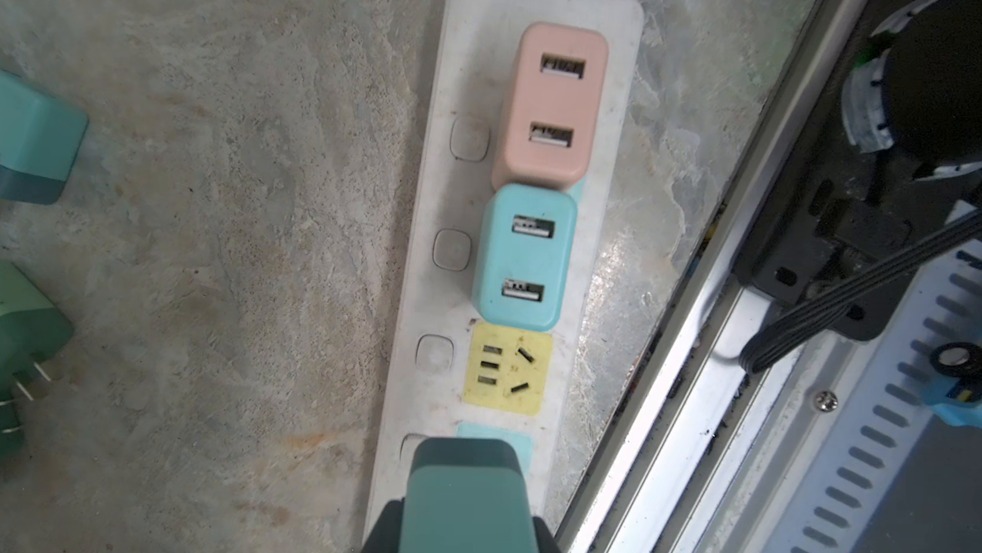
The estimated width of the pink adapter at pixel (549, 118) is 0.027 m.
